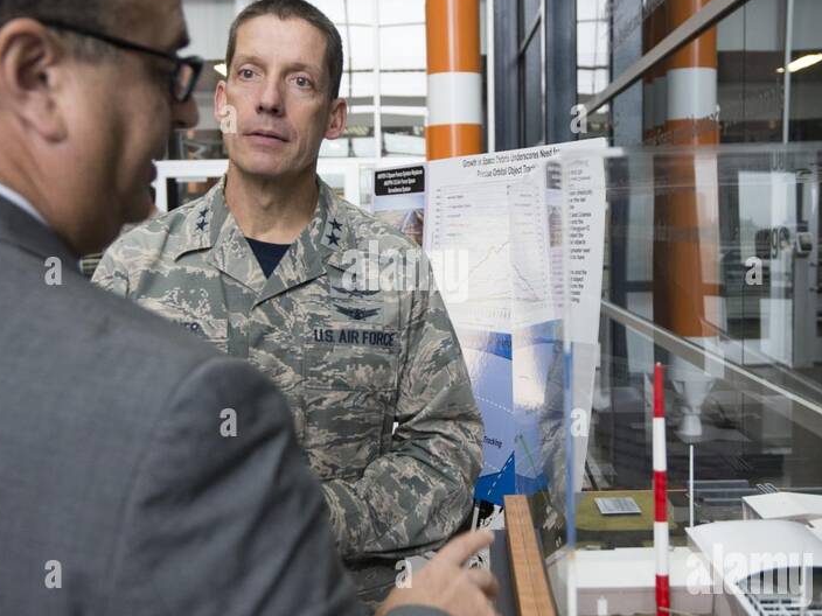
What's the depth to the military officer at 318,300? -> Estimated at 1999 mm.
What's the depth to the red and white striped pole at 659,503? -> Estimated at 1798 mm.
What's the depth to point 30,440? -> Estimated at 954 mm.
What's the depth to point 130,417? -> Estimated at 942 mm.
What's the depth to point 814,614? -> Estimated at 1545 mm.
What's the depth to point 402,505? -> Estimated at 1908 mm.
